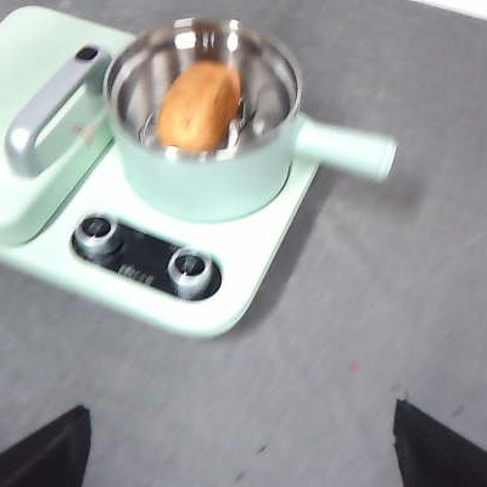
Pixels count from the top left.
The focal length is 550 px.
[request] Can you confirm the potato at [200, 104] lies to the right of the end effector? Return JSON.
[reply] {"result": false}
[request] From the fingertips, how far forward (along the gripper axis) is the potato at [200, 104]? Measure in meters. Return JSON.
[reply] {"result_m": 0.358}
